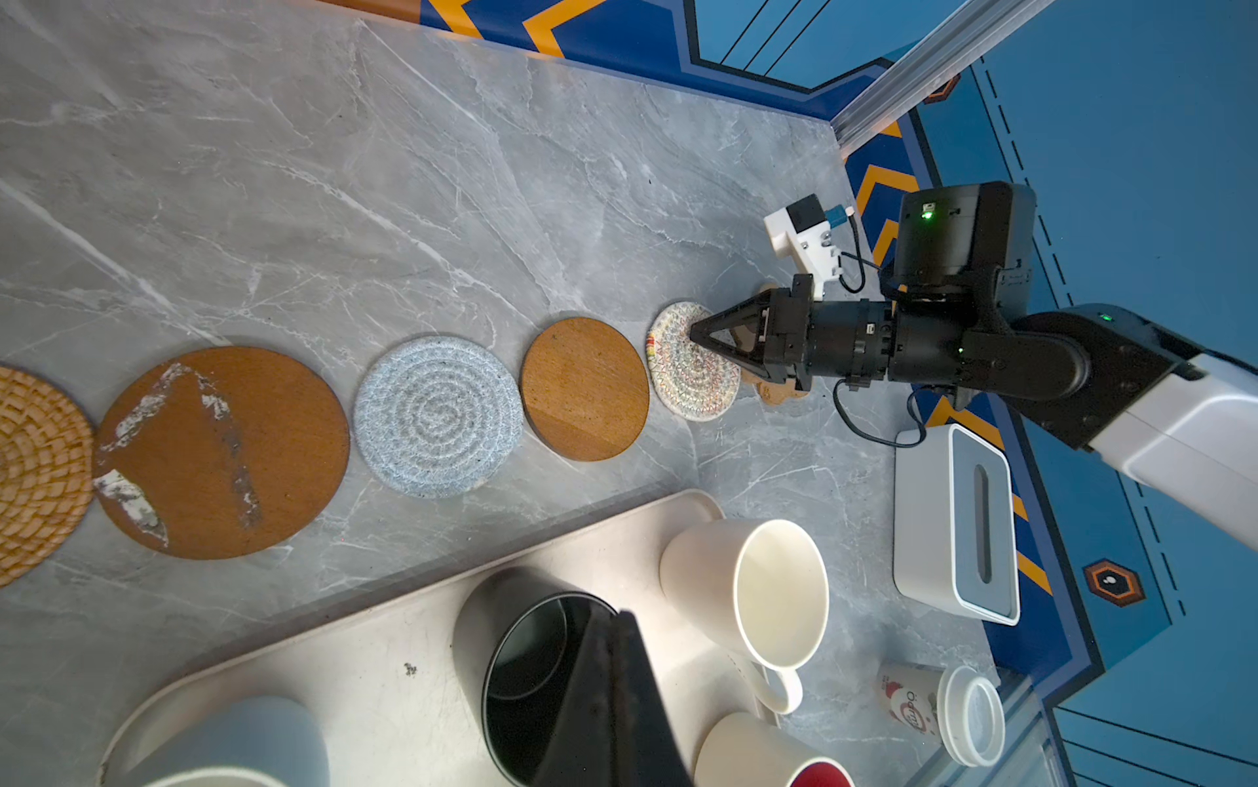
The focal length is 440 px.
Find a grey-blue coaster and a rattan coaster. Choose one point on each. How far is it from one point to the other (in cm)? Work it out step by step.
Grey-blue coaster: at (439, 414), depth: about 29.9 cm
Rattan coaster: at (696, 381), depth: about 40.6 cm
Gap across the image: about 19.6 cm
Depth gap = 40.6 - 29.9 = 10.7 cm
Straight-line distance = sqrt(gap across the image^2 + depth gap^2) = sqrt(19.6^2 + 10.7^2) = 22.3 cm
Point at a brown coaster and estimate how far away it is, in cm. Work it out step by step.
Pixel: (220, 460)
Edge pixels: (211, 349), (229, 557)
Size in pixels = sqrt((229 - 211)^2 + (557 - 349)^2) = 209 px
Real size: about 10.7 cm
Depth = focal length * real size / size in pixels = 440 * 10.7 / 209 = 22.5 cm
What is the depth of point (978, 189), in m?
0.274
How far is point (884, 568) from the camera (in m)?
0.479
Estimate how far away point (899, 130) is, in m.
0.618
